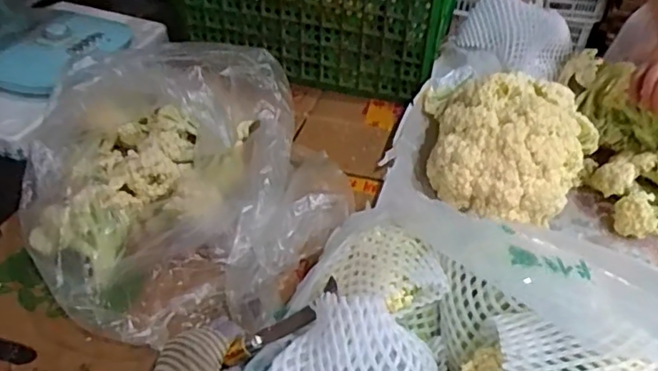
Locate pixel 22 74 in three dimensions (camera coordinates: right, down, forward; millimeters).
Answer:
(-563, -203, 1006)

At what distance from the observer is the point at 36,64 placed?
1024 millimetres

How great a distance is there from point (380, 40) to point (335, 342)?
2.220 feet

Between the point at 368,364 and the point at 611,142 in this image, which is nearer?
the point at 368,364

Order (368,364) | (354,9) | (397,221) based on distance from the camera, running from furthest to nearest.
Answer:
(354,9) > (397,221) > (368,364)

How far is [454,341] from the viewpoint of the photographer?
55.1 cm

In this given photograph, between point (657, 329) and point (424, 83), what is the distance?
0.620 m

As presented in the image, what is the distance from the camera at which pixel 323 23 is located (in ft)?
3.396

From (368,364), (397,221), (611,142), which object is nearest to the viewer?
(368,364)

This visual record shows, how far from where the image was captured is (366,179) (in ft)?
2.901

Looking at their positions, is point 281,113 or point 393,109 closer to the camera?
point 281,113

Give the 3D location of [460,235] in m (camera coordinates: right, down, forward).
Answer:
(0.138, 0.053, 0.573)

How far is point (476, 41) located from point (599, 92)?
27.3 centimetres

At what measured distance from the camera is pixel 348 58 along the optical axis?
3.495ft

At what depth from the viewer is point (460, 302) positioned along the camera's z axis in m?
0.536

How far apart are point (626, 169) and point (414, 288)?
0.463 meters

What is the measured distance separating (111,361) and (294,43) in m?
0.685

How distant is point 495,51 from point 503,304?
72.0 cm

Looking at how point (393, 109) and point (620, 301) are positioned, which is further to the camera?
point (393, 109)

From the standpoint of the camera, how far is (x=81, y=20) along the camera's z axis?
3.777ft

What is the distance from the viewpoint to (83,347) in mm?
649

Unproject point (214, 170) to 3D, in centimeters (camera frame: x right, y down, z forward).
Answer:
(-17.3, -2.2, 82.3)

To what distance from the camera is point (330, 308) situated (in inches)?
19.30
